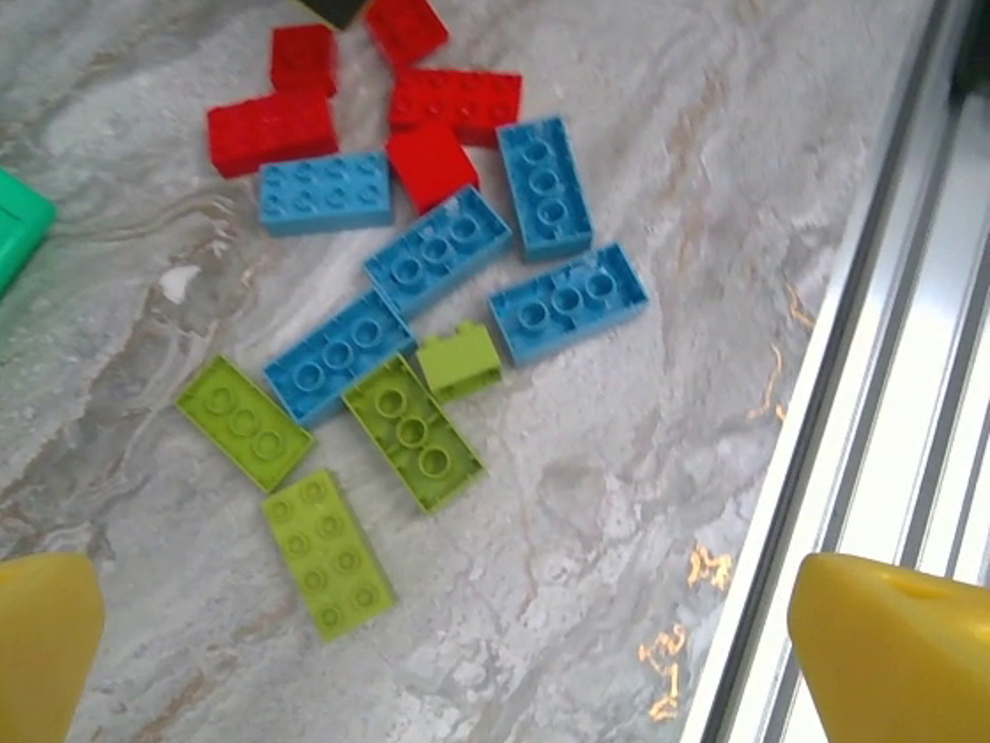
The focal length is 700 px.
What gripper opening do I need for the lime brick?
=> 3.4 cm
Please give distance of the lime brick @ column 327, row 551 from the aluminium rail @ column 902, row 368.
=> 26.0 cm
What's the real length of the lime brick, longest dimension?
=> 6.4 cm
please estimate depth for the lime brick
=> 28.8 cm
